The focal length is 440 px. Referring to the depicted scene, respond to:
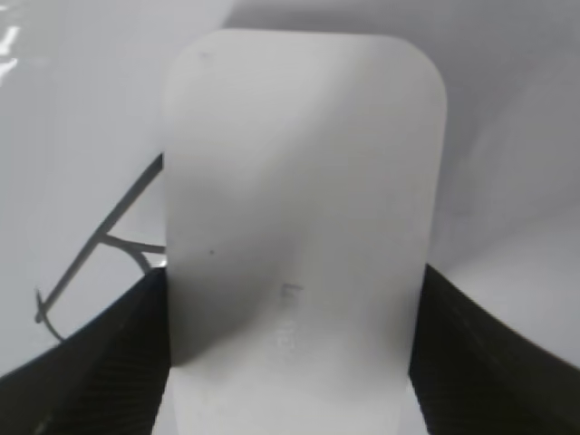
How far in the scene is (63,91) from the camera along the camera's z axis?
0.132 m

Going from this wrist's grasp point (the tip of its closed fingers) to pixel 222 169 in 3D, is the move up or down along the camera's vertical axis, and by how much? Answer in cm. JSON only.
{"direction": "up", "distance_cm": 3.2}

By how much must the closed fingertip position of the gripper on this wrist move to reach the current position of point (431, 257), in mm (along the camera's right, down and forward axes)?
(43, -8, 13)

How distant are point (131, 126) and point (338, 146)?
0.230 ft

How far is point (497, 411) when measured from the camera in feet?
0.236

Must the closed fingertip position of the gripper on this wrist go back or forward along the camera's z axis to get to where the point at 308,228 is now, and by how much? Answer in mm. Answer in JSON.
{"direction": "back", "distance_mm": 22}

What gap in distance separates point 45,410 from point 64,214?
97mm

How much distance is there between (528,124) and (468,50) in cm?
2.6

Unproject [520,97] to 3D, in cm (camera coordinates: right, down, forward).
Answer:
(6.0, -2.7, 11.9)

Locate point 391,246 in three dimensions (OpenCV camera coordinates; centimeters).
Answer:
(2.2, 1.0, 9.9)

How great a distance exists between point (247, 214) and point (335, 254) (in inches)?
0.85

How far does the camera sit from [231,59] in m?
0.093

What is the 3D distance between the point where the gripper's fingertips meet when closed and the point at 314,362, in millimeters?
21

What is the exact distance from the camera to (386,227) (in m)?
0.098

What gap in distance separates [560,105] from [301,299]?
8.5cm

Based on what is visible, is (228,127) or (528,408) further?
(228,127)

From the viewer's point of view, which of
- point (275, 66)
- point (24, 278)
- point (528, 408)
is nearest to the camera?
point (528, 408)

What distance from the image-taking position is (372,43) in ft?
0.295

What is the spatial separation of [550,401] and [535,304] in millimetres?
81

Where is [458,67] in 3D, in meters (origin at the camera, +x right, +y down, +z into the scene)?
(0.044, -0.035, 0.118)

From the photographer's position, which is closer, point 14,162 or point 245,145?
point 245,145

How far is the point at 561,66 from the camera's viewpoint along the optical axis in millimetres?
115

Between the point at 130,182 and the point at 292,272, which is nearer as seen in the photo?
the point at 292,272

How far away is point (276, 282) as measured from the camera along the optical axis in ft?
0.337

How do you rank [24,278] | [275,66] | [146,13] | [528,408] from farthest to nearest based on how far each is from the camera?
1. [24,278]
2. [146,13]
3. [275,66]
4. [528,408]

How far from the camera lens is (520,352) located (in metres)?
0.078

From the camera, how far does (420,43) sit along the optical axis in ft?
0.384
